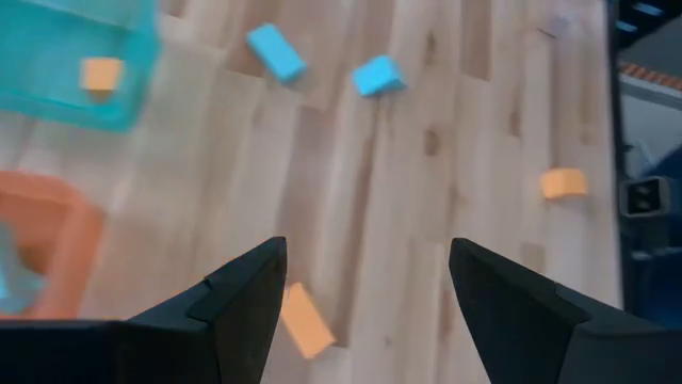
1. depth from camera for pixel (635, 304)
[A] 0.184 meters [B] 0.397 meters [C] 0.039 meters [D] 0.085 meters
B
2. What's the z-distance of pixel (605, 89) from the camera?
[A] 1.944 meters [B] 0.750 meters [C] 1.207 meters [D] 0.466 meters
D
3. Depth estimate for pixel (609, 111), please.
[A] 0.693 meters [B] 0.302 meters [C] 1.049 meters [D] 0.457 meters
D
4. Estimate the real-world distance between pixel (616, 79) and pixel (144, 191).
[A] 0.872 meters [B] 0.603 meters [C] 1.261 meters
B
